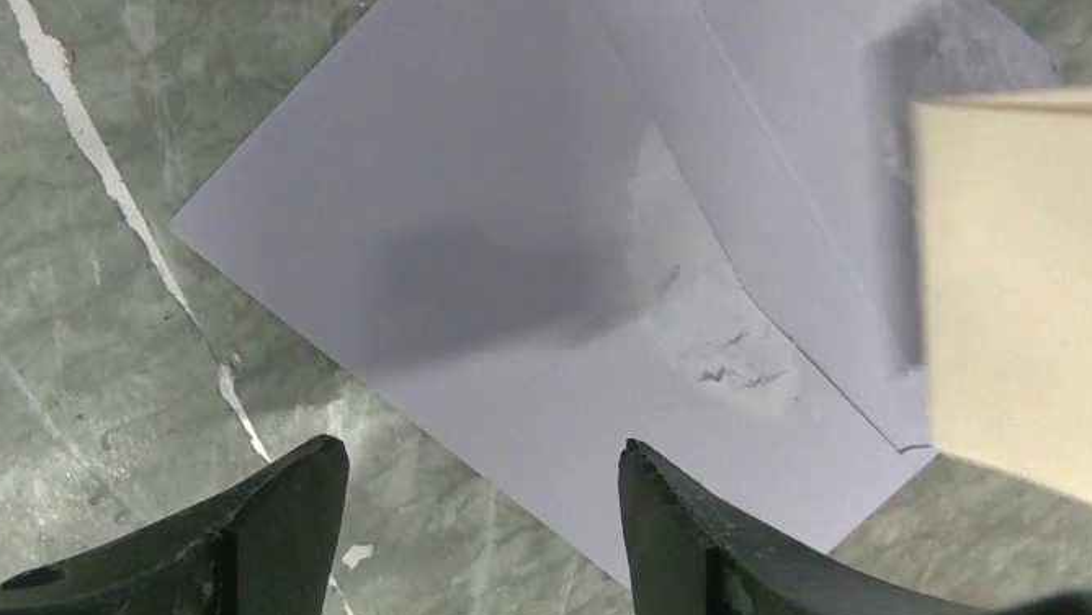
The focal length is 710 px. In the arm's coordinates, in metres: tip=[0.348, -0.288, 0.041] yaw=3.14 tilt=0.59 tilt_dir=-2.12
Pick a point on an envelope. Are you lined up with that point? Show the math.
Envelope: pixel (1061, 198)
Going straight down, the gripper lands at: (447, 398)
Error right in the picture ≈ 0.110 m
Error up in the picture ≈ 0.052 m
Picture right, in the arm's axes = (cos(yaw), sin(yaw)) = (cos(3.14), sin(3.14)) = (-1.000, 0.002)
Picture up, in the arm's axes = (-sin(yaw), cos(yaw)) = (-0.002, -1.000)
Move = error right × picture right + error up × picture up = 0.110 × (-1.000, 0.002) + 0.052 × (-0.002, -1.000) = (-0.110, -0.052) m
Target = tip + move = (0.348, -0.288) + (-0.110, -0.052) = (0.238, -0.340) m
Length of the move = √((-0.110)² + (-0.052)²) = 0.122 m
Lined up (within 0.02 m)? 0.122 ≥ 0.02, so no
